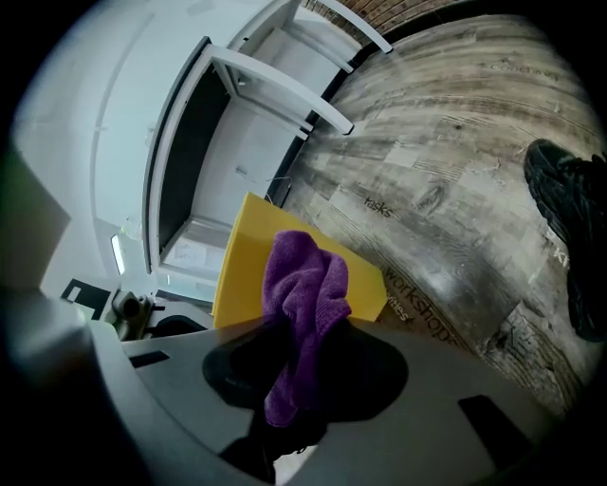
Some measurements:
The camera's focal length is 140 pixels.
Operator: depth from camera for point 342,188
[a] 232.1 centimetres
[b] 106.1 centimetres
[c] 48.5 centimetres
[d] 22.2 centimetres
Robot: c
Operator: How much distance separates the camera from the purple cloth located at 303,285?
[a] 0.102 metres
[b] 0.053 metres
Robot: a
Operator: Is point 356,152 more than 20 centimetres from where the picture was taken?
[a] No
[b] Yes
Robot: b
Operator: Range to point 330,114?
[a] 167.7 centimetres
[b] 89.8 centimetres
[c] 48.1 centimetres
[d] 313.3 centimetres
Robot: c
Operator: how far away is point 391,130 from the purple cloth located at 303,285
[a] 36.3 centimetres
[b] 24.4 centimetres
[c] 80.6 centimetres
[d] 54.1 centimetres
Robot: d
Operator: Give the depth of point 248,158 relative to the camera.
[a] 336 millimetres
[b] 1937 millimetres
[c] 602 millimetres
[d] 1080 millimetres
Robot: d
